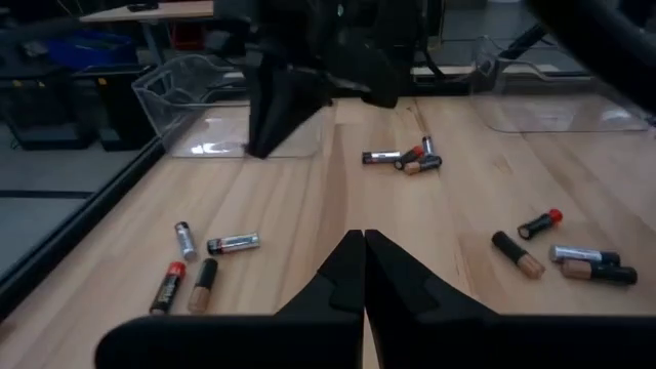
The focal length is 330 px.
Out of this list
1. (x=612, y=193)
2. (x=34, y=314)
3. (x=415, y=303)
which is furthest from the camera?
(x=612, y=193)

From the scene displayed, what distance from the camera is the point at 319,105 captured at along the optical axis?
0.931 ft

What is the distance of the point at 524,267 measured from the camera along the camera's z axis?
277 millimetres

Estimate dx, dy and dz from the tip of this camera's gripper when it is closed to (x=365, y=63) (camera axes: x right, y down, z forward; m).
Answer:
(0.014, -0.104, 0.116)

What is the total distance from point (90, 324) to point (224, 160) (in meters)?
0.253

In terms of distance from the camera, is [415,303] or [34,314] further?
[34,314]

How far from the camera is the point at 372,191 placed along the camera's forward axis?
1.272 ft

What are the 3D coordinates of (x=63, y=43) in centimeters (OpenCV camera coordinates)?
(-216.5, -116.6, 265.9)

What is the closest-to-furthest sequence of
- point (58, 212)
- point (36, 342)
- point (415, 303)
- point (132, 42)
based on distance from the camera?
point (415, 303), point (36, 342), point (58, 212), point (132, 42)

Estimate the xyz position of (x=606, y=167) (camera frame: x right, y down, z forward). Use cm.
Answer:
(34.0, -2.5, 40.4)

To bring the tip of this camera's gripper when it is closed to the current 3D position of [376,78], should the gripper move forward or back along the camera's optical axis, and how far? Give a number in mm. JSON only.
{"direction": "forward", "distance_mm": 119}

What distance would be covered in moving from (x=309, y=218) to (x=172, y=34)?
3.636m

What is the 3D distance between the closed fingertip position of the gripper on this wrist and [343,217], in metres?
0.243

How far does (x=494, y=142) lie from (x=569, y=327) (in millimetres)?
487

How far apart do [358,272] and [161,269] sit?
0.947 ft

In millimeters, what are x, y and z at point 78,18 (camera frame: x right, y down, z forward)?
(-2083, -1394, 2714)

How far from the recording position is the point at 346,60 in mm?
231

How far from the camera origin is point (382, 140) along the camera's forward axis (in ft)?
1.605

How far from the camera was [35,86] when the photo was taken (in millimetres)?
2144

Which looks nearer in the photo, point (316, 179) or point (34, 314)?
point (34, 314)

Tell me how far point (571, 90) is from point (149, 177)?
695 mm

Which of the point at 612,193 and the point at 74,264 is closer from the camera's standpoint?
the point at 74,264

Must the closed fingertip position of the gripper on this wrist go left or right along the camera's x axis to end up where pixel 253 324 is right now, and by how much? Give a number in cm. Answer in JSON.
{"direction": "left", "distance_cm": 1.8}

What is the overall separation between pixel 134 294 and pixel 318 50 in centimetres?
25.4

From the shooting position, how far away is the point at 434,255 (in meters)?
0.303

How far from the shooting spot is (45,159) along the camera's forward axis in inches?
87.77

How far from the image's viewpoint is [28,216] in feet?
5.671
